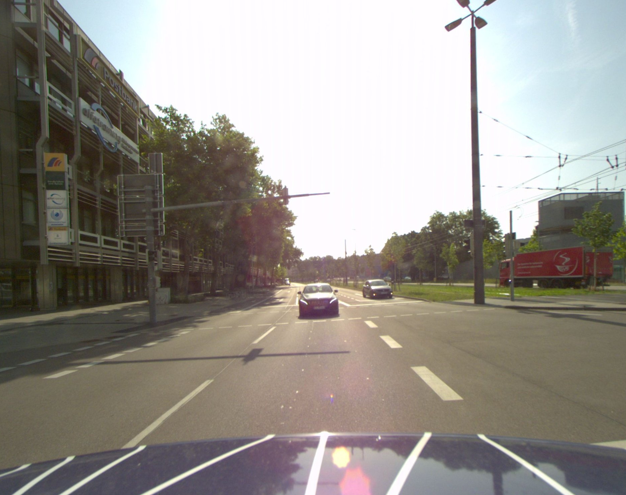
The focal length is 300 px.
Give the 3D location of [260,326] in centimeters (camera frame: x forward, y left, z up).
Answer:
(1172, 200, -312)

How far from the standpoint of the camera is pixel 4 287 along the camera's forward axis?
77.8ft

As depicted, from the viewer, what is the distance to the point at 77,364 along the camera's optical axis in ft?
23.7

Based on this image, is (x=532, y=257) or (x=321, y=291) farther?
(x=532, y=257)

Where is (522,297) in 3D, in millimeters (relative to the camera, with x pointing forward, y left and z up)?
(17333, -12520, -2978)

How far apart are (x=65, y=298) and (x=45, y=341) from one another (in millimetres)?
17665

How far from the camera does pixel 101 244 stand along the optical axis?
22.9m

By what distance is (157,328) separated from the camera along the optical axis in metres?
12.9

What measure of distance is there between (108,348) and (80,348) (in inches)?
41.1

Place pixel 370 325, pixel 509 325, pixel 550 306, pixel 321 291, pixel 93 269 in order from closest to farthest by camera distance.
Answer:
pixel 509 325 → pixel 370 325 → pixel 550 306 → pixel 321 291 → pixel 93 269

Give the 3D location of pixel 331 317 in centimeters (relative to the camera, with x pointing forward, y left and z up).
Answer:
(1350, -89, -318)

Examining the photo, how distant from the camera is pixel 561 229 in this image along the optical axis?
48451 mm

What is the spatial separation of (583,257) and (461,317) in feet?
67.0

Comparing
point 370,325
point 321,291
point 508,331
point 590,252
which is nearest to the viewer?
point 508,331

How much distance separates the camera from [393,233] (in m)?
30.1

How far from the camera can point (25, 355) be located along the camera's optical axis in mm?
8619

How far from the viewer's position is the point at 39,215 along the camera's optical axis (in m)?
17.8

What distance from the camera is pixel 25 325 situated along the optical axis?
46.6ft

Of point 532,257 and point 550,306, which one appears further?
point 532,257

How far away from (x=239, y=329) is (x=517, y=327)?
9.34 metres

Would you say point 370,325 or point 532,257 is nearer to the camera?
point 370,325

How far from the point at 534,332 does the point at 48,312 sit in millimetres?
25283

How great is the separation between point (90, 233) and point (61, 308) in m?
5.74
